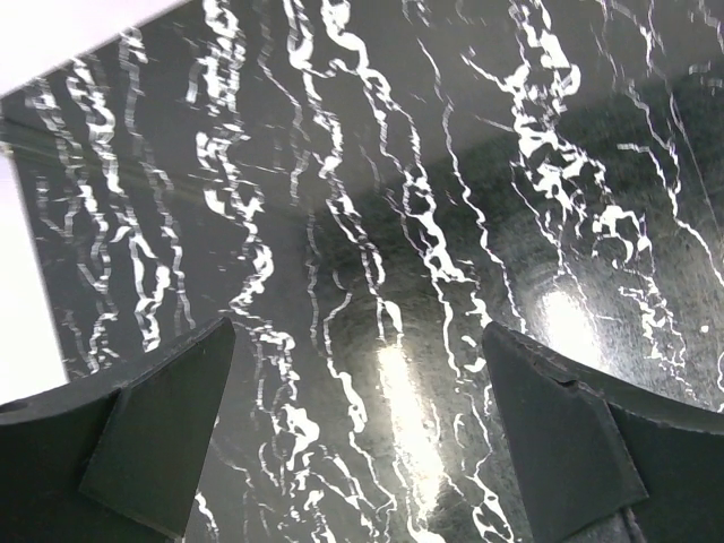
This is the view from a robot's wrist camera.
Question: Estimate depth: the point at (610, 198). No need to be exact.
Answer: 328 millimetres

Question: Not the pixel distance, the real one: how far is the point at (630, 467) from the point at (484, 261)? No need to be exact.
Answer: 287 millimetres

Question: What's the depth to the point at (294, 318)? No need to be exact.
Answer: 389 millimetres

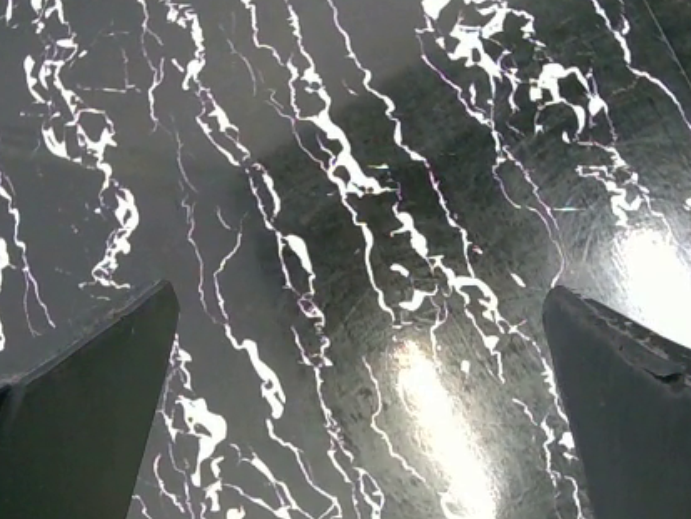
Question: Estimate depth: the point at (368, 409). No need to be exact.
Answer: 402 millimetres

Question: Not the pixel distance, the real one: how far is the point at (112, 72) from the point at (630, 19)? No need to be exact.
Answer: 330 millimetres

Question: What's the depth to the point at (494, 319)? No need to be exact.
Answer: 379 millimetres

